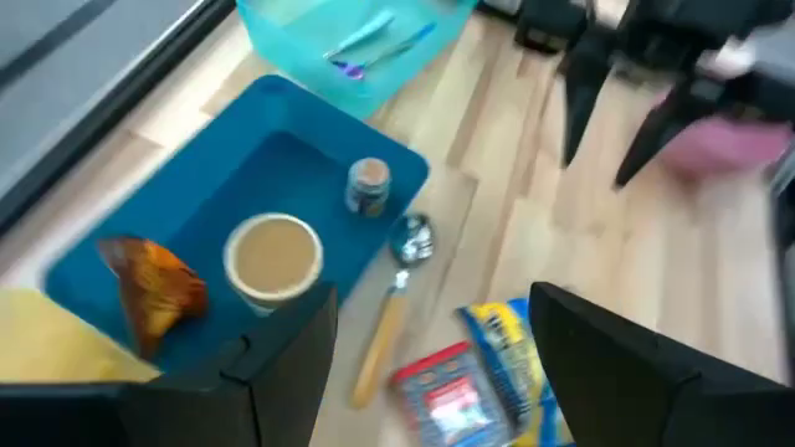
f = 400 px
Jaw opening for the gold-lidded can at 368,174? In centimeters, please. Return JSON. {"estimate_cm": 3.8}
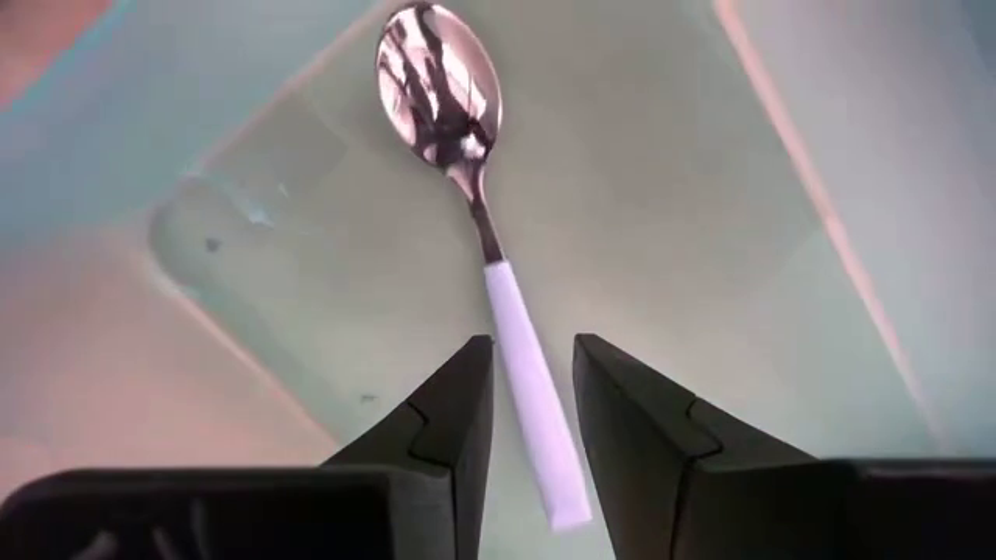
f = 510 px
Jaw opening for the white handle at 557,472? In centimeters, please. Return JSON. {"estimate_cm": 1.3}
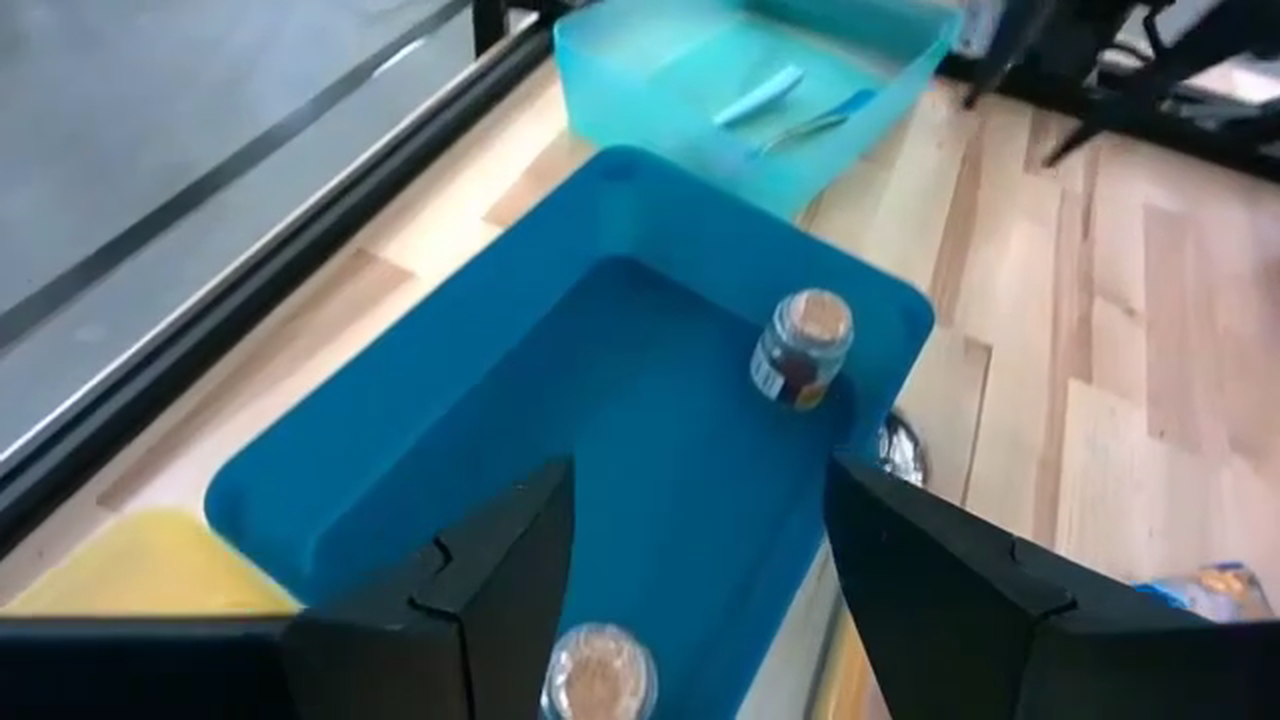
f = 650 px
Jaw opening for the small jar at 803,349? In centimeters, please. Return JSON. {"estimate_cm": 3.9}
